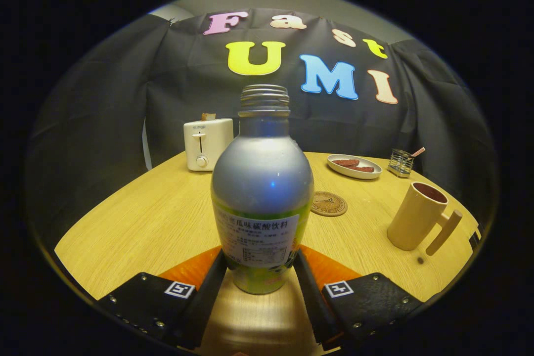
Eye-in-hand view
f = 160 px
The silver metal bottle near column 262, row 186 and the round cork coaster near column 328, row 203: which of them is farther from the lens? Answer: It would be the round cork coaster.
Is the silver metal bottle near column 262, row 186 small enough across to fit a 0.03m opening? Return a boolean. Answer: False
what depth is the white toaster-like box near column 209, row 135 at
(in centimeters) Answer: Roughly 38.0cm.
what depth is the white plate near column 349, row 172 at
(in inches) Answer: About 16.2in.
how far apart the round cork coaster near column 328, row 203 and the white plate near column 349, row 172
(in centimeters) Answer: Close to 19.7cm.
